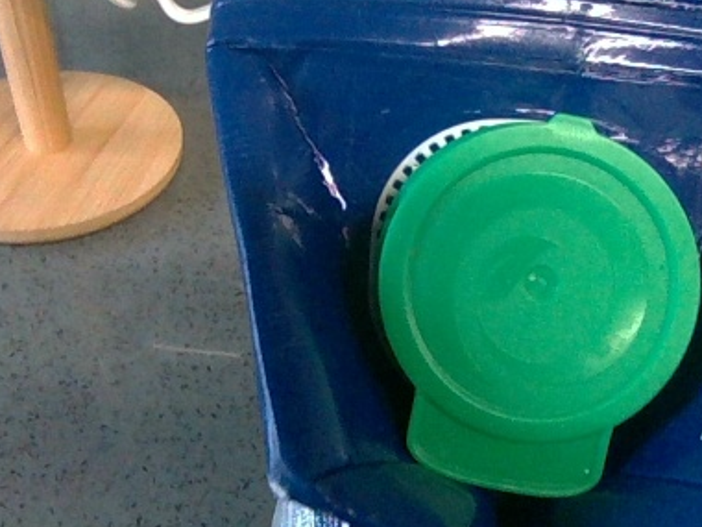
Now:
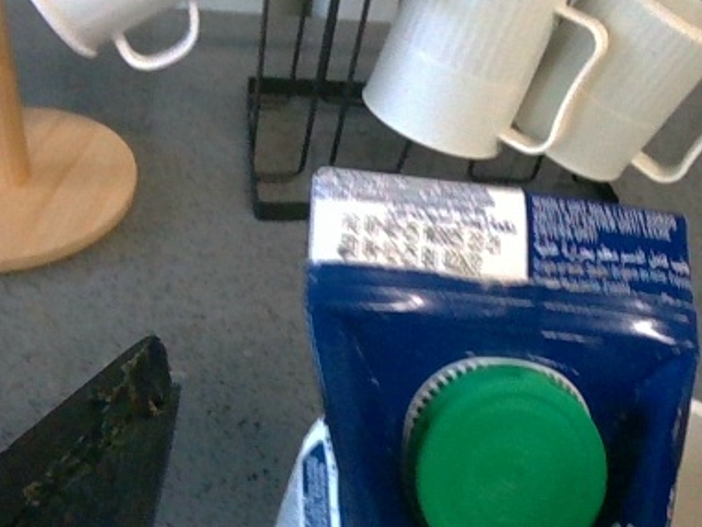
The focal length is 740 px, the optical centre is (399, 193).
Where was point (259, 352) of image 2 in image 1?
hidden
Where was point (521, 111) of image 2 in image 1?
hidden
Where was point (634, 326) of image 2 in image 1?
moved
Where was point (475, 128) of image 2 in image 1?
hidden
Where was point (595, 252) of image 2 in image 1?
moved
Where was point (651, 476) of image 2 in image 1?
moved
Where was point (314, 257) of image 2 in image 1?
moved
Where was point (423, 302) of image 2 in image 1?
moved
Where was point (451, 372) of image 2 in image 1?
moved
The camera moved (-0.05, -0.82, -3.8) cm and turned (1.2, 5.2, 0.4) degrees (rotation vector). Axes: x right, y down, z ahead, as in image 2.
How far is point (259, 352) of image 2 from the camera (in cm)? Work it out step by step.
Same point in image 1: hidden, so can't triangulate
Estimated depth ≈ 34.1 cm
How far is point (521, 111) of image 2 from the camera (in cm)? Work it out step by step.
Same point in image 1: hidden, so can't triangulate
Estimated depth ≈ 39.3 cm
